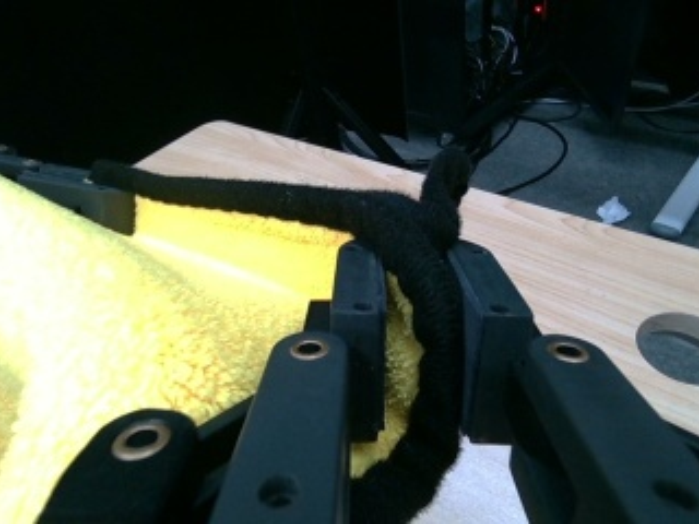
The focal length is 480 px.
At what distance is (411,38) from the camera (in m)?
1.36

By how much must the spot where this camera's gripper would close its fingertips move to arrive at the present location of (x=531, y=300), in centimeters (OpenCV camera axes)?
(10.3, 1.8, 18.7)

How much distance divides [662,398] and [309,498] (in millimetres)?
256

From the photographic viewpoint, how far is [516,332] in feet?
0.23

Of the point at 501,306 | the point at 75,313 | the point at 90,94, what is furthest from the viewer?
the point at 90,94

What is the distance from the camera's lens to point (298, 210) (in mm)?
116

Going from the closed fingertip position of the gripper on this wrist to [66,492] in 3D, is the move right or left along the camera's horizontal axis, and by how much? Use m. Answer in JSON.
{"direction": "left", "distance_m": 0.042}

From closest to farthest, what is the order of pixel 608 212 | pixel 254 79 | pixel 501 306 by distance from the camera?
pixel 501 306 → pixel 608 212 → pixel 254 79

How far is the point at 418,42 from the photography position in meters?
1.36

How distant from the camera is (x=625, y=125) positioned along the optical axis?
1564 mm

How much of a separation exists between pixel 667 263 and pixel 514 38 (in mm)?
1521

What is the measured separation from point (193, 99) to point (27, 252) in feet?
4.18

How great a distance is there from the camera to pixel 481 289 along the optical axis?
8.0cm

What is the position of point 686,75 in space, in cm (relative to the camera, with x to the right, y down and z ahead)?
(113.3, -62.7, 153.1)

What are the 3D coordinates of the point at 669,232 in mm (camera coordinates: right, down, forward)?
(795, -73, 1137)

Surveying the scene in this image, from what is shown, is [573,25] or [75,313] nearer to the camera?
[75,313]

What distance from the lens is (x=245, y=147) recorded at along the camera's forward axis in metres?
0.53

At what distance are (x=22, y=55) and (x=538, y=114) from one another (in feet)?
5.08

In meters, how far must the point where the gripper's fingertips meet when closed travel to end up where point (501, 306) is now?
0.04

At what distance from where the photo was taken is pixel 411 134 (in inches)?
63.11

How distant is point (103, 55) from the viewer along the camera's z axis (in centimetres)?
106.1

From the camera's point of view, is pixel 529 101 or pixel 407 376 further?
pixel 529 101

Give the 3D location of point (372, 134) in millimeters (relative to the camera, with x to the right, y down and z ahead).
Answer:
(70, -382, 1417)

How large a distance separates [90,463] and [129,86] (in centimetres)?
125.1

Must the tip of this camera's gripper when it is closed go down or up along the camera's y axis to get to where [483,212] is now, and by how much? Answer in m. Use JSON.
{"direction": "up", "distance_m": 0.045}

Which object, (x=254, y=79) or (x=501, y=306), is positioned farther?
(x=254, y=79)

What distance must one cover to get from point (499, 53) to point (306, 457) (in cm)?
176.0
